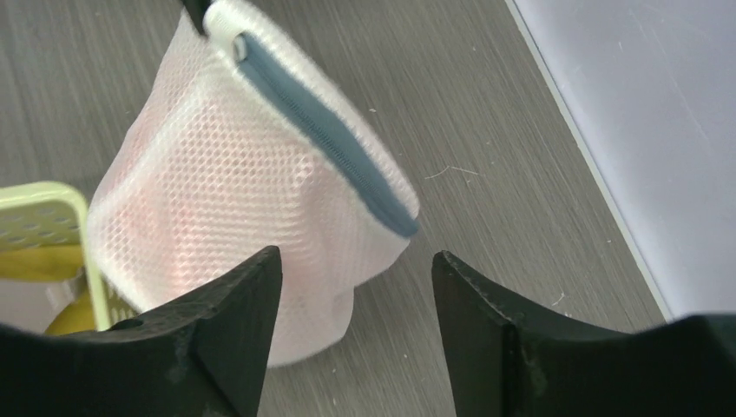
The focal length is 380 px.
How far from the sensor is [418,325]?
307 mm

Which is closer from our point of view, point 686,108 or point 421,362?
point 421,362

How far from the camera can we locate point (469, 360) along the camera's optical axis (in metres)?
0.100

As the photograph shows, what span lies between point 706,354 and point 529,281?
334 millimetres

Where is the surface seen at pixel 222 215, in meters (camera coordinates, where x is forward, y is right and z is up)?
(0.155, -0.058, -0.001)

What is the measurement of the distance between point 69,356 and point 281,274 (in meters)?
0.111

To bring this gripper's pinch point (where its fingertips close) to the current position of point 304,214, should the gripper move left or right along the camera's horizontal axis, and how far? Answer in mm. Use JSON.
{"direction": "left", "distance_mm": 21}

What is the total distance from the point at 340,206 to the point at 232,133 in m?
0.052

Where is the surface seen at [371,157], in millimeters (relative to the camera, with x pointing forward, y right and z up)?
(140, 3, 21)

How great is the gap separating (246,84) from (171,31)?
0.802 feet

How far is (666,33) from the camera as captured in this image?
32.9 cm

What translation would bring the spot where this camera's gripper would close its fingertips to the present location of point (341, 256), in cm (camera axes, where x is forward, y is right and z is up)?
(2.4, -0.7, -0.2)

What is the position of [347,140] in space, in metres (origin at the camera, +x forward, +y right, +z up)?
(0.134, -0.006, 0.026)

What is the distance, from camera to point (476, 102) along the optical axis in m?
0.382

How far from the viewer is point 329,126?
0.131m

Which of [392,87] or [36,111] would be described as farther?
[392,87]

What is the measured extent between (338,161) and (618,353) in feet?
0.351

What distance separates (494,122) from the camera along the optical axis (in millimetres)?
381

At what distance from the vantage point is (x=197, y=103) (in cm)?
15.5

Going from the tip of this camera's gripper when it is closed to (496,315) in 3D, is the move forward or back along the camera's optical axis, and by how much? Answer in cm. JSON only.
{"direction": "back", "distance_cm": 6.7}

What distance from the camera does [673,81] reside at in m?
0.334

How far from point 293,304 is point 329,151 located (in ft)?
0.253

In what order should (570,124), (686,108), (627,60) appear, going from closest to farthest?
(686,108), (627,60), (570,124)

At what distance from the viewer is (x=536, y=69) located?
41.6 centimetres

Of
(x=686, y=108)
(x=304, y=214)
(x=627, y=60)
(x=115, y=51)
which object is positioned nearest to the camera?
(x=304, y=214)

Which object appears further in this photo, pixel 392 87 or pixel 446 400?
pixel 392 87

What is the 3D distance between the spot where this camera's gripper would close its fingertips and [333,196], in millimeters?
26
